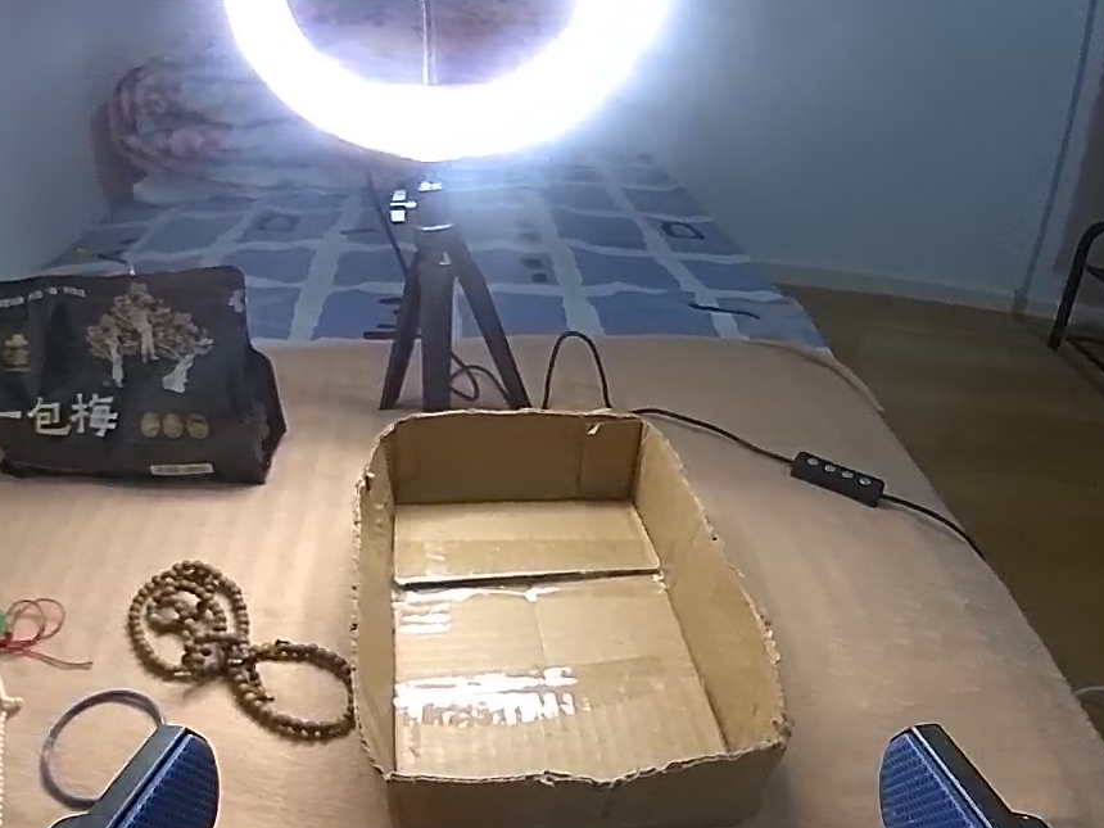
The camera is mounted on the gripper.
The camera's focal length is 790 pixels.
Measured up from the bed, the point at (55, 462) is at 16 millimetres.
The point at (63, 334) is 107 millimetres above the bed.
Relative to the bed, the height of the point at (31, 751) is 0 millimetres.
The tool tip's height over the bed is 199 millimetres.
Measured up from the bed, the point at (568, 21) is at 297 millimetres.
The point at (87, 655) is 0 millimetres above the bed.
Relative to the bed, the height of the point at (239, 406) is 60 millimetres.
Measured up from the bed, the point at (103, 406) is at 57 millimetres.
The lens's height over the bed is 304 millimetres.
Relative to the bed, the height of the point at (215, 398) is 66 millimetres.
